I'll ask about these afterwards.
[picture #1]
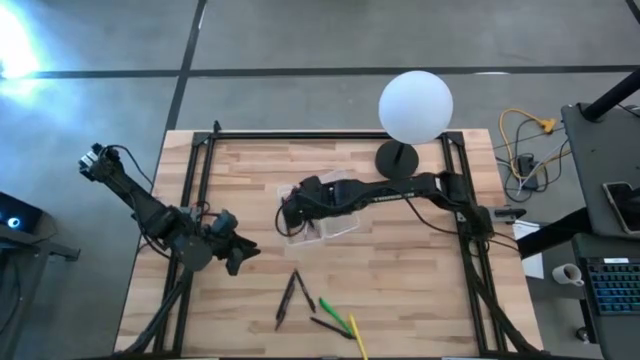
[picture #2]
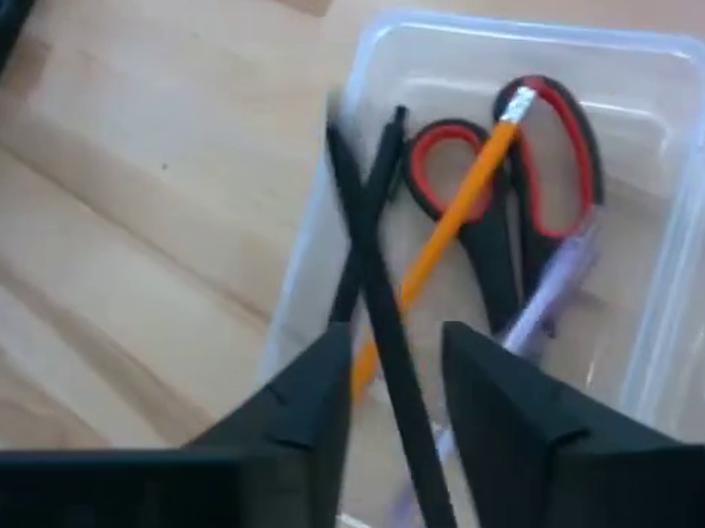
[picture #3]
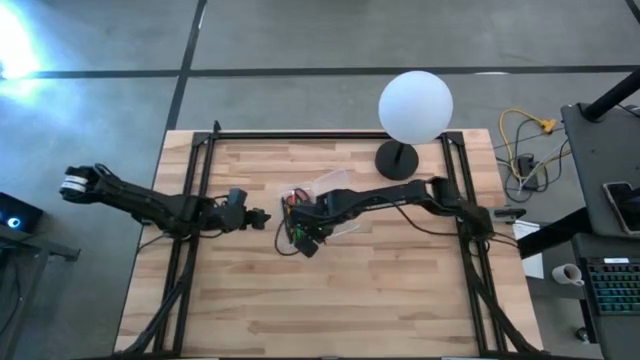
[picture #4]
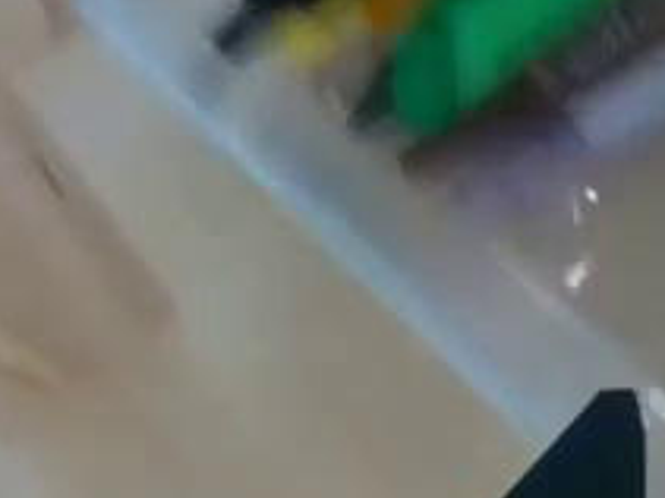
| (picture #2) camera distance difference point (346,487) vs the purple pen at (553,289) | 3.3 cm. |
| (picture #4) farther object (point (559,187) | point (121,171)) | Point (121,171). |
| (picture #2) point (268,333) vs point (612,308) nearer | Point (612,308). |
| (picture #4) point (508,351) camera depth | 17.4 cm. |
